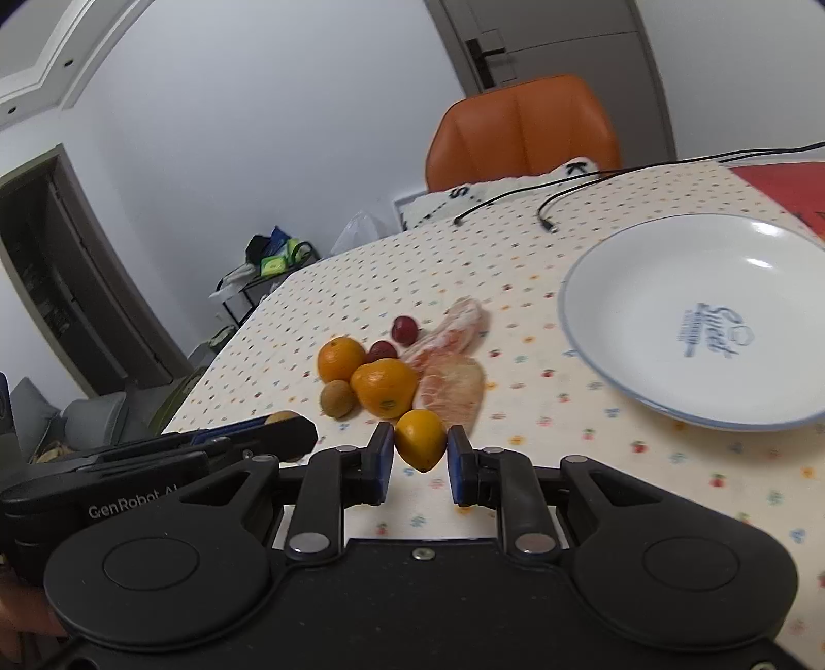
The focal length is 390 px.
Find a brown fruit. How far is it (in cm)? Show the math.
Pixel: (339, 399)
Edge pixels: (326, 384), (347, 413)
Span in pixels = sqrt((347 - 326)**2 + (413 - 384)**2) = 36 px
Actual span ~ 2.6 cm
Distance = focal length * actual span / span in pixels = 390 * 2.6 / 36 = 28.2 cm
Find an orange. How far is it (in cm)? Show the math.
Pixel: (385, 385)
Edge pixels: (359, 401), (414, 373)
Span in pixels = sqrt((414 - 359)**2 + (401 - 373)**2) = 62 px
Actual span ~ 4.1 cm
Distance = focal length * actual span / span in pixels = 390 * 4.1 / 62 = 25.8 cm
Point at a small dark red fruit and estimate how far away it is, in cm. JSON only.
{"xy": [405, 329], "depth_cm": 30.8}
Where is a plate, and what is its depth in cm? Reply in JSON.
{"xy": [700, 315], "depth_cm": 20.5}
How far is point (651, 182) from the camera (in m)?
0.405
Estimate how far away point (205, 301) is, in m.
2.336
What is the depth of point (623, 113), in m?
1.308
